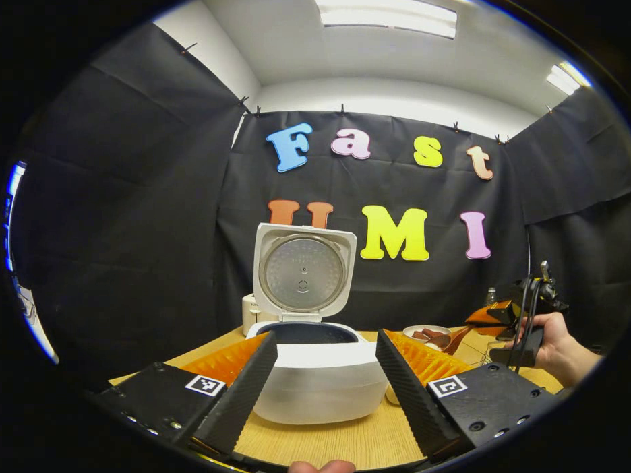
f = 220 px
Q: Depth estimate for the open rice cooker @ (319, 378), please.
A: About 19.3 cm
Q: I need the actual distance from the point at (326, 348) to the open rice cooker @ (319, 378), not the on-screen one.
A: About 5.8 cm
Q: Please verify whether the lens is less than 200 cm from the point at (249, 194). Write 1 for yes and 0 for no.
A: 1
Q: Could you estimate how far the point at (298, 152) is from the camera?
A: About 104.5 cm
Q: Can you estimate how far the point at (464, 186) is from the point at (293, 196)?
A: About 88.0 cm
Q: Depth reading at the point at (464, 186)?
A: About 88.5 cm
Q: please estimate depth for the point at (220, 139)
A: About 92.3 cm
